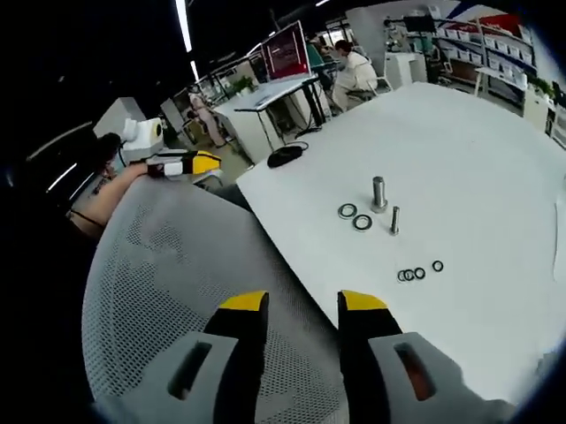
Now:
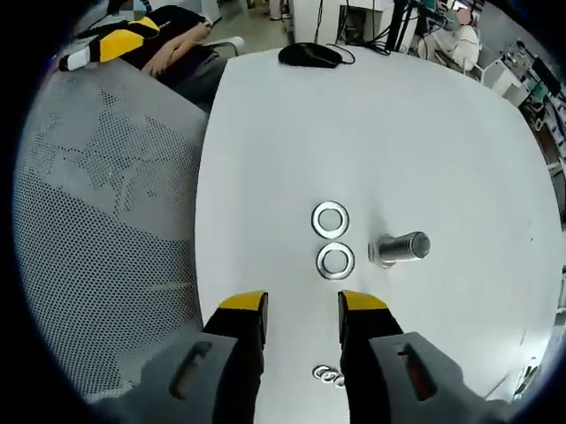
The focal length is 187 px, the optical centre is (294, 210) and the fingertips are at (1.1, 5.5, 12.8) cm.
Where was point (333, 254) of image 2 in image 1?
[359, 222]
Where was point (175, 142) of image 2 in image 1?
[239, 226]
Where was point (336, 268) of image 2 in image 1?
[364, 225]
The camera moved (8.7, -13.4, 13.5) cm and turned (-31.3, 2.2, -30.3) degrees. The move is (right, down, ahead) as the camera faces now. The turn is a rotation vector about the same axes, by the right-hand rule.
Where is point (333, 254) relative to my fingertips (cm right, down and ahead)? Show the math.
Match in image 1: (359, 222)
Lens distortion: small
Corrected for the turn = (359, 222) rotated by (31.3, -2.2, 30.3) degrees = (367, 152)
Shift in y = 152 - 254 = -102 px
Pixels from centre = 152 - 210 = -58 px
Depth = (focal length * move down - pixels from centre * move ahead) / shift = (187 * (-13.4) - (-58) * 13.5) / (-102) = (-2505.8 - (-783)) / (-102) = -1722.8 / (-102) = 16.9 cm
Right of the camera = (x - centre x) * depth / focal length = (333 - 294) * 16.9 / 187 = 3.5 cm
Down from the camera = (y - centre y) * depth / focal length = (254 - 210) * 16.9 / 187 = 4.0 cm
Offset = (right, down, depth) - fingertips = (3.5, 4.0, 16.9) - (1.1, 5.5, 12.8) = (2.4, -1.5, 4.1) cm
If I closed now, would that point be between the fingertips? no
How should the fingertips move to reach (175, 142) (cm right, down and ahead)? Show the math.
Match in image 1: (239, 226)
Lens distortion: too large to triangulate
Estimated depth ≈ 20.2 cm
Right of the camera ≈ -16.0 cm
Down from the camera ≈ -9.2 cm
Offset = (right, down, depth) - fingertips = (-16.0, -9.2, 20.2) - (1.1, 5.5, 12.8) = (-17.1, -14.7, 7.4) cm
If I closed now, would that point be between the fingertips? no
